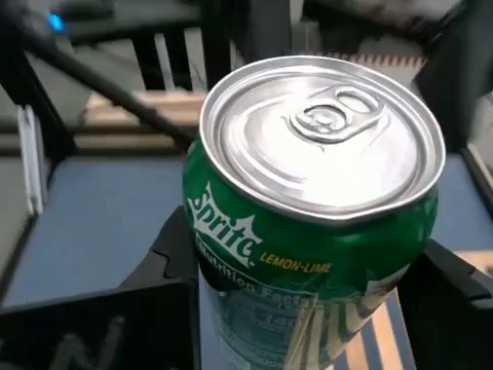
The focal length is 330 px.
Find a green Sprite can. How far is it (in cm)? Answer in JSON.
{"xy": [314, 162], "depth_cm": 7.1}
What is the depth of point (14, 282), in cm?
41.7
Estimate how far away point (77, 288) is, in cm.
42.0
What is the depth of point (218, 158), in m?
0.07
